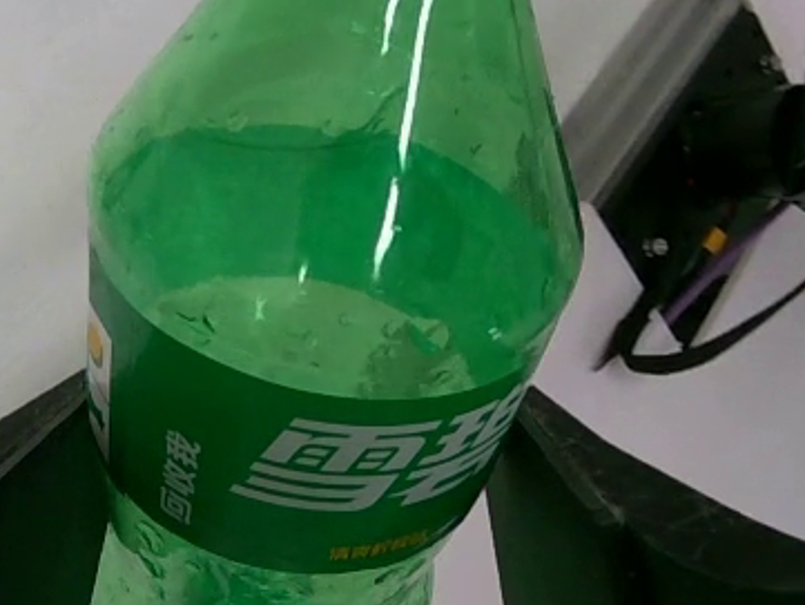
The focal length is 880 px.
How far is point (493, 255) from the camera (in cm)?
9.3
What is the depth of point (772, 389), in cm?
58.3
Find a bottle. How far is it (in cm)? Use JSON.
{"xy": [335, 228], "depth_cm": 8.8}
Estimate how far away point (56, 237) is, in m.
0.323
